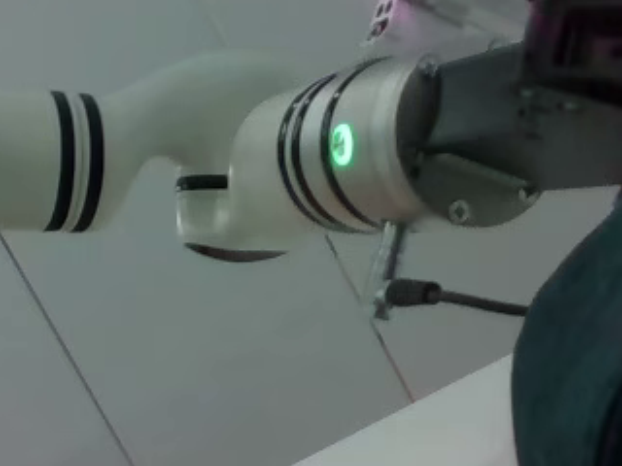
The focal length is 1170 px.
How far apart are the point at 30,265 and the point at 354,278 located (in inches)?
17.88

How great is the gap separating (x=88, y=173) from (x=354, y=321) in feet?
4.091

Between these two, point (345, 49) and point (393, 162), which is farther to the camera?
point (345, 49)

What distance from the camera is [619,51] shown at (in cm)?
25.4

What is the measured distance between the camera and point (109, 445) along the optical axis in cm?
164.8

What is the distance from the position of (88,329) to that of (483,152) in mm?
1347

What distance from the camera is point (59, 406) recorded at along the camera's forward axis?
1.632 m

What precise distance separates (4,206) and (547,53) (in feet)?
0.807

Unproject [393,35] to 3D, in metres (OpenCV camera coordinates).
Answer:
(0.027, -0.065, 0.390)

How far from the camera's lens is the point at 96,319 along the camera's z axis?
162.3 centimetres

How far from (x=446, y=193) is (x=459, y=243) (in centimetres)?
137.1

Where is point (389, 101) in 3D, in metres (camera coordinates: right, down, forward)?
(0.023, -0.039, 0.350)

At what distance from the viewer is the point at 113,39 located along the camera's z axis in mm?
1652

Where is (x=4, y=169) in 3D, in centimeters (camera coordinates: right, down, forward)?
(-11.5, -2.4, 43.4)

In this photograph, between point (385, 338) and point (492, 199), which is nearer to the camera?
point (492, 199)

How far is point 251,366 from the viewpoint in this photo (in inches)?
65.72

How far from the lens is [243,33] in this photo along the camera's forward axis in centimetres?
167.0

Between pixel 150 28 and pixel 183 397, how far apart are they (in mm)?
527

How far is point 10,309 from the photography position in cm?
160.3

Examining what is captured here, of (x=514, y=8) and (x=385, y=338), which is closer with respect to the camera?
(x=514, y=8)

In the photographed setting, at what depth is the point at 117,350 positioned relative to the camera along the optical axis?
163.4 cm
